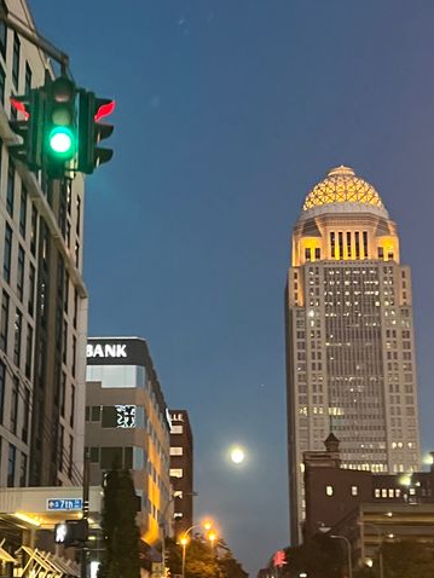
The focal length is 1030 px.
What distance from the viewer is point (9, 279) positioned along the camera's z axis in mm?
51605

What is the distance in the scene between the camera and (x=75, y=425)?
71728mm

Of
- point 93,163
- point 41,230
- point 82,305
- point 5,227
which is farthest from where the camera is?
point 82,305

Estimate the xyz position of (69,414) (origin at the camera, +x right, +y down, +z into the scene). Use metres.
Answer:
(-9.99, 8.48, 69.53)

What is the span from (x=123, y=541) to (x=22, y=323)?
19.0 metres

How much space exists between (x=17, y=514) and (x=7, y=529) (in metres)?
3.90

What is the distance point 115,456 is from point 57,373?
24306 millimetres

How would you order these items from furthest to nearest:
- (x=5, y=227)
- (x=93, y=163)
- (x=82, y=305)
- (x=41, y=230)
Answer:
1. (x=82, y=305)
2. (x=41, y=230)
3. (x=5, y=227)
4. (x=93, y=163)

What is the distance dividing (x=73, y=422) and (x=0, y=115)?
29.0 meters

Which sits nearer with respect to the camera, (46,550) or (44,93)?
(44,93)

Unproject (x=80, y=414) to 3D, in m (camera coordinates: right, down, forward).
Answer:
(-9.71, 8.90, 72.97)

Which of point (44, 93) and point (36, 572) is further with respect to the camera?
point (36, 572)

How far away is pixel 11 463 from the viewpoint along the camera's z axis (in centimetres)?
5178

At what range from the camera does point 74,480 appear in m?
69.9

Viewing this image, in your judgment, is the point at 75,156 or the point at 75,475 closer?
the point at 75,156

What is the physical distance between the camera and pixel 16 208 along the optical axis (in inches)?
2128

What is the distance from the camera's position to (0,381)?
49634mm

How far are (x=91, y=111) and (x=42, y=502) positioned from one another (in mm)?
35972

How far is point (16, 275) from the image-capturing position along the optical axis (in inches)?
2092

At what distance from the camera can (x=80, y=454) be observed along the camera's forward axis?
73.2m

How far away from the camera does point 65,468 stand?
2657 inches

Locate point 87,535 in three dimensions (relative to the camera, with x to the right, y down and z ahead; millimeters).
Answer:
(-2753, 5235, 21855)

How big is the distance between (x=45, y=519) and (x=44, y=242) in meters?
17.9
